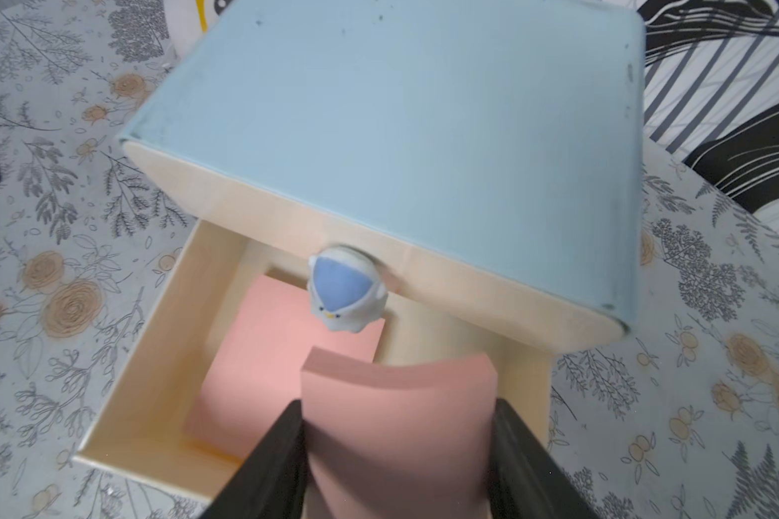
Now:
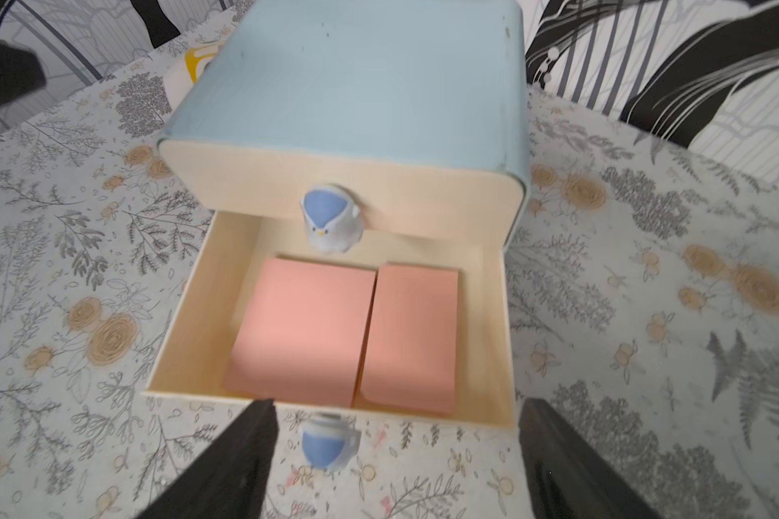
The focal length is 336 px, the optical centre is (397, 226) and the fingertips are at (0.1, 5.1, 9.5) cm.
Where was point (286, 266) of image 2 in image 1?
[276, 289]
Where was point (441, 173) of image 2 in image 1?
[519, 289]
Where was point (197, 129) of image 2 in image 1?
[179, 138]
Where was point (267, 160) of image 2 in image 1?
[272, 203]
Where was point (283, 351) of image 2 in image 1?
[260, 400]
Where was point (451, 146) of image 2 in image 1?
[538, 253]
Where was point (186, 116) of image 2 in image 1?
[167, 109]
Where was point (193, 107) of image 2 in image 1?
[180, 93]
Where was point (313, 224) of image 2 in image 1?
[321, 303]
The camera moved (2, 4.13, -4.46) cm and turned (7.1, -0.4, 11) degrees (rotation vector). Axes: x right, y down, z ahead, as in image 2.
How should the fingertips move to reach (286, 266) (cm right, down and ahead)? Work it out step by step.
Match in image 1: (276, 289)
Lens distortion: small
Corrected for the turn = (276, 289) rotated by (-7.1, 0.4, -11) degrees = (293, 356)
Parallax in y = 356 - 266 = 90 px
Pixels from centre = 356 - 226 = 130 px
Depth = (focal length × move down - pixels from centre × move ahead) / parallax = (336 × 4.13 - 130 × (-4.46)) / 90 = (1387.68 - (-579.8)) / 90 = 1967.48 / 90 = 21.9 cm
Right of the camera = (x - centre x) × depth / focal length = (286 - 397) × 21.9 / 336 = -7.2 cm
Down from the camera = (y - centre y) × depth / focal length = (266 - 226) × 21.9 / 336 = 2.6 cm
Offset = (right, down, depth) - fingertips = (-7.2, 2.6, 21.9) - (0.1, 5.1, 9.5) = (-7.3, -2.5, 12.4) cm
Would closing now pinch that exact spot? no
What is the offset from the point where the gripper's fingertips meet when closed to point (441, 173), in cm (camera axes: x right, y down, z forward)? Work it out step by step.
Match in image 1: (519, 289)
Lens distortion: small
Corrected for the turn = (519, 289) rotated by (-7.1, 0.4, -11) degrees = (539, 308)
Parallax in y = 308 - 173 = 135 px
Pixels from centre = 308 - 226 = 82 px
Depth = (focal length × move down - pixels from centre × move ahead) / parallax = (336 × 4.13 - 82 × (-4.46)) / 135 = (1387.68 - (-365.72)) / 135 = 1753.4 / 135 = 13.0 cm
Right of the camera ≈ 1.7 cm
Down from the camera ≈ -1.9 cm
Offset = (right, down, depth) - fingertips = (1.7, -1.9, 13.0) - (0.1, 5.1, 9.5) = (1.6, -7.0, 3.5) cm
Would closing now pinch that exact spot? no
